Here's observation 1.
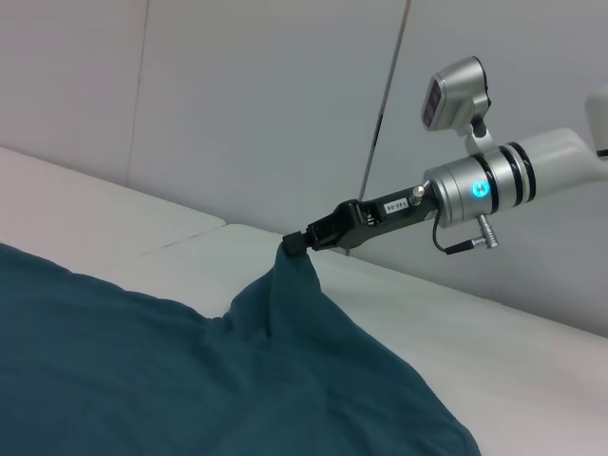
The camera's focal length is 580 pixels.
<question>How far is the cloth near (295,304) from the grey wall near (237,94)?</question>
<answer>Roughly 43.5 cm.</answer>
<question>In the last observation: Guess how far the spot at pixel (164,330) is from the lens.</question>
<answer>Close to 49.6 cm.</answer>
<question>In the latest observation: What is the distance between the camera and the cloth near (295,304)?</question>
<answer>53.0 cm, roughly.</answer>
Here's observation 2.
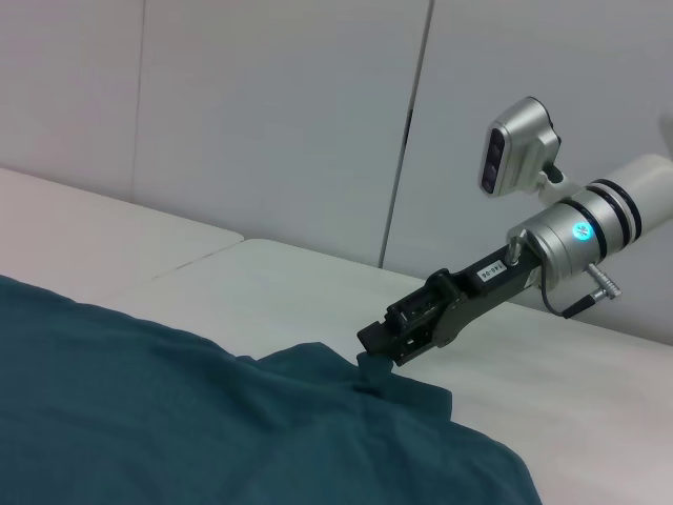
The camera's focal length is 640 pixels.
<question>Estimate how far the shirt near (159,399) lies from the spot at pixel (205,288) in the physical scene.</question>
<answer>Best guess: 23.8 cm.</answer>
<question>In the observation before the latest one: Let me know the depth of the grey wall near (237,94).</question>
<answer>Its depth is about 85.9 cm.</answer>
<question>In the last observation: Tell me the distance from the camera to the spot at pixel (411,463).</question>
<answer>About 41.6 cm from the camera.</answer>
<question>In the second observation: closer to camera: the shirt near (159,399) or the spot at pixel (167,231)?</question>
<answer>The shirt near (159,399) is closer.</answer>
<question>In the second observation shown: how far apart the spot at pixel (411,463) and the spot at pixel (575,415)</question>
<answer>Just about 20.3 cm.</answer>
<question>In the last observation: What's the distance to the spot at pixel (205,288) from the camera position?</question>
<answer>I'd say 67.4 cm.</answer>
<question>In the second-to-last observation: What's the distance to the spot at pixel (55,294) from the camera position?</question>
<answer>Its depth is about 52.7 cm.</answer>
